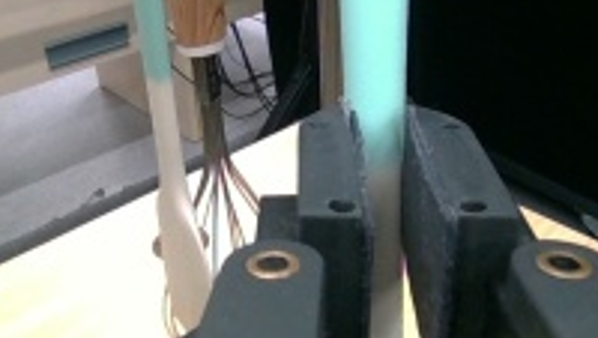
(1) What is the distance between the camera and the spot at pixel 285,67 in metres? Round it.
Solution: 1.66 meters
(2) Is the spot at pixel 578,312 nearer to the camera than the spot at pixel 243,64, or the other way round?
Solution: the spot at pixel 578,312
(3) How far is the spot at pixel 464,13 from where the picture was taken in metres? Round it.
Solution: 1.15 meters
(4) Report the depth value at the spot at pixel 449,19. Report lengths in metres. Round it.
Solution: 1.19 meters
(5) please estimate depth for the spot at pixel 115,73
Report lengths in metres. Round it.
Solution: 2.05 meters
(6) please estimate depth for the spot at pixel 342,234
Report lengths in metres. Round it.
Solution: 0.08 meters
